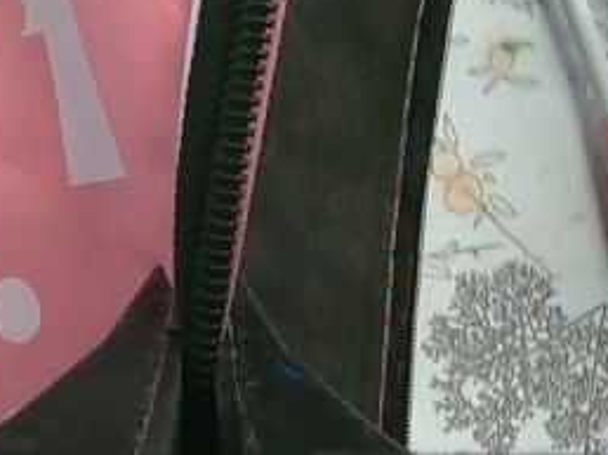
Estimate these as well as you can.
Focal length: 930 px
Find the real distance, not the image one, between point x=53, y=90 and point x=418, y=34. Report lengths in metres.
0.145 m
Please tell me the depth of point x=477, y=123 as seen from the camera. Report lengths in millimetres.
280 mm
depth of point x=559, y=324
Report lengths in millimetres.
292 mm
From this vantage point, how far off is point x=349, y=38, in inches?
10.3 in
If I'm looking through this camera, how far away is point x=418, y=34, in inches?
10.8 in
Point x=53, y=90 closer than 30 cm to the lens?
yep
